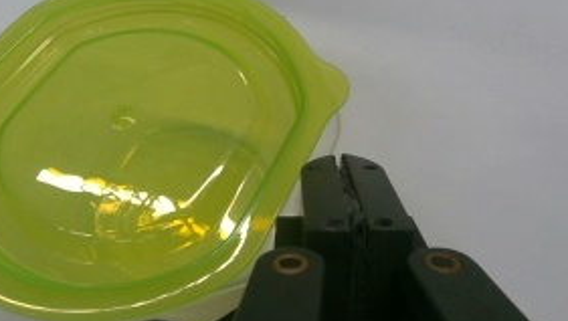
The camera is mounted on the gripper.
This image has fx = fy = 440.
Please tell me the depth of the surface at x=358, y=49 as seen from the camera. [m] 0.205 m
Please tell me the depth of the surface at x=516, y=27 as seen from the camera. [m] 0.205 m
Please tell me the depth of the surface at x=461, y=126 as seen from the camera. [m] 0.181 m
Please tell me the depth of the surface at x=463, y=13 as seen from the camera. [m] 0.212 m
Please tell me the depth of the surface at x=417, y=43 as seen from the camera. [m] 0.204 m
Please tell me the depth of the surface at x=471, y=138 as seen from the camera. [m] 0.179 m
